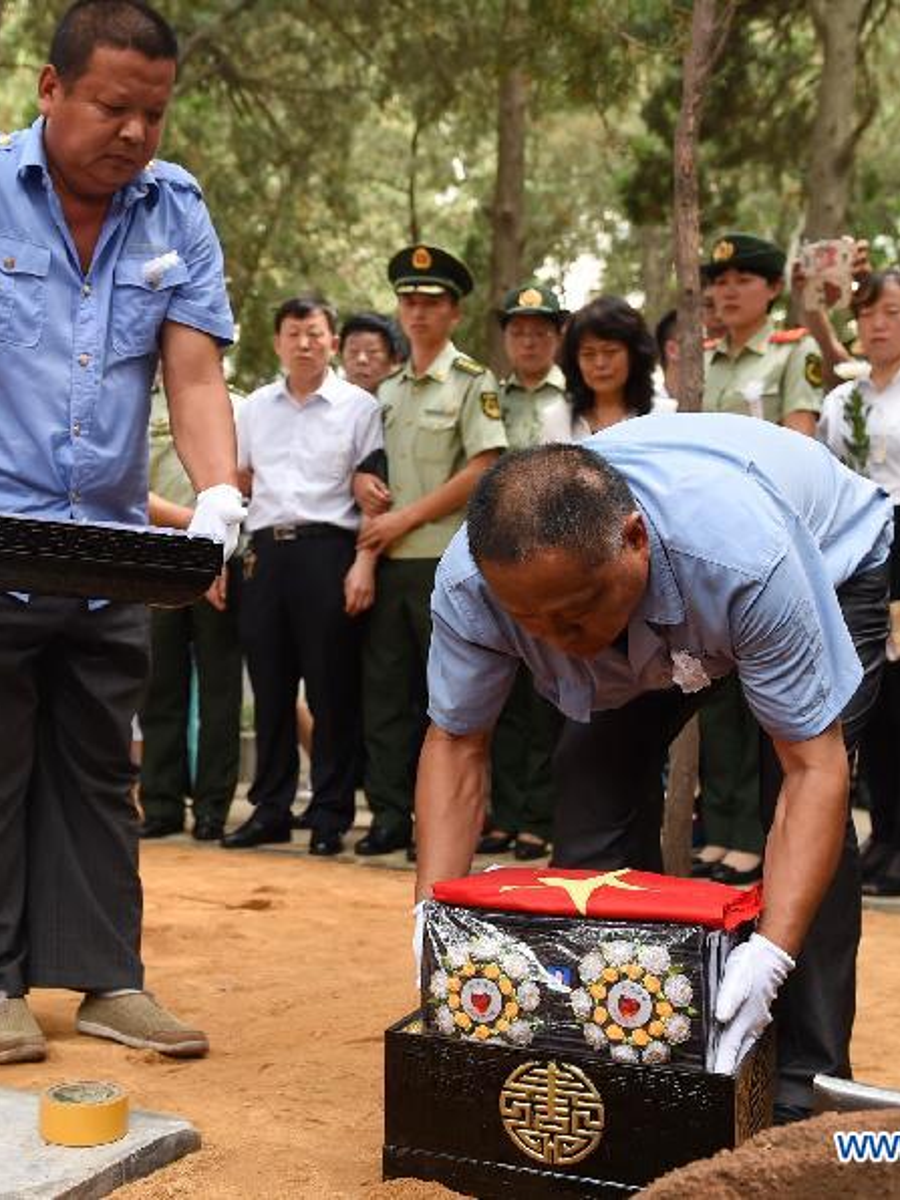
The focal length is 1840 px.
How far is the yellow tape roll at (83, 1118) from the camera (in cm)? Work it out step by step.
Edge pixels: (38, 1114), (130, 1114)
Physical size: about 15.2 cm
Size in pixels = 130 - 38 = 92 px
Depth = focal length * physical size / size in pixels = 1840 * 15.2 / 92 = 304.0 cm
